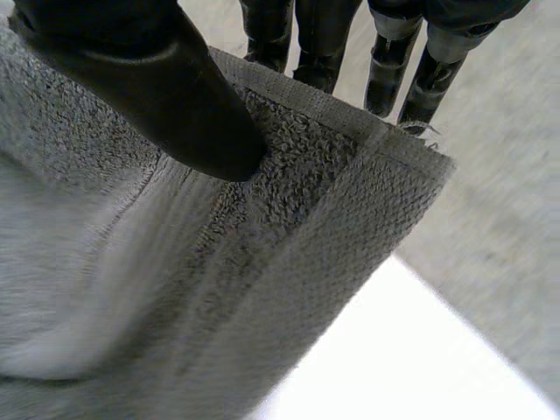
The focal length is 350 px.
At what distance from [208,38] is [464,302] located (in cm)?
74.3

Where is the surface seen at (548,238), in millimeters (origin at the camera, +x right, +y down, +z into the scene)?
(388, 45, 489)

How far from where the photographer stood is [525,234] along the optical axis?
0.502 m

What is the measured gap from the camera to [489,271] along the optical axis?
533mm

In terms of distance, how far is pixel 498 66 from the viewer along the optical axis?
0.494 metres

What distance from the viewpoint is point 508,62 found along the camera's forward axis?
48.7 cm

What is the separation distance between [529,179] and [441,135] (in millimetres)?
138

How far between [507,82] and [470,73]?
0.170 ft

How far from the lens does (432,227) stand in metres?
0.571

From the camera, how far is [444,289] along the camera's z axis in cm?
57.2

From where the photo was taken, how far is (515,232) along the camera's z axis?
508mm

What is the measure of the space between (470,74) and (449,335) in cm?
38.9

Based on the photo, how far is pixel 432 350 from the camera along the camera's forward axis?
1.466 feet

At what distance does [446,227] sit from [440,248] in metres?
0.037

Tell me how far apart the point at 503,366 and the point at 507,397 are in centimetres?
7.0

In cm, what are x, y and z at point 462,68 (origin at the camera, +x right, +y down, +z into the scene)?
(28.1, -21.0, 51.8)

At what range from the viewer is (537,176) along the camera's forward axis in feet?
1.594

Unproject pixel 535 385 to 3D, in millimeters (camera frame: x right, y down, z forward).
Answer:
(392, 271, 519)
